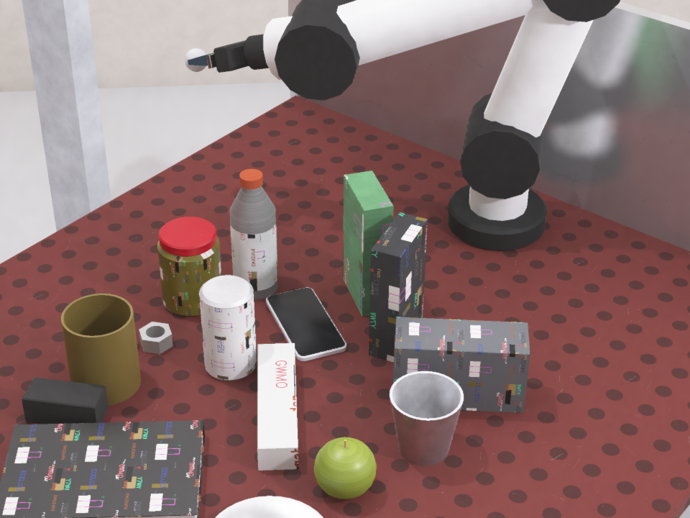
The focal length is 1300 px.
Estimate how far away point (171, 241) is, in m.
1.681
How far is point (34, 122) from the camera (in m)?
3.730
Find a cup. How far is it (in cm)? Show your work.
Position in the image: (426, 403)
Edges: (407, 461), (433, 372)
Size in pixels = sqrt((433 - 407)^2 + (461 - 372)^2) = 93 px
Actual size ≈ 10.8 cm
Depth = focal length * actual size / size in pixels = 1300 * 10.8 / 93 = 151.0 cm
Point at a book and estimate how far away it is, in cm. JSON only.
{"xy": [103, 470], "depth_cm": 146.5}
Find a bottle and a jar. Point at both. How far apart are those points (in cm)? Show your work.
Bottle: at (254, 235), depth ≈ 170.7 cm
Jar: at (187, 262), depth ≈ 167.9 cm
Gap in the image plane ≈ 9.3 cm
Depth gap = 170.7 - 167.9 = 2.8 cm
Straight-line distance = sqrt(gap in the image plane^2 + depth gap^2) = sqrt(9.3^2 + 2.8^2) = 9.7 cm
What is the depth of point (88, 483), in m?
1.450
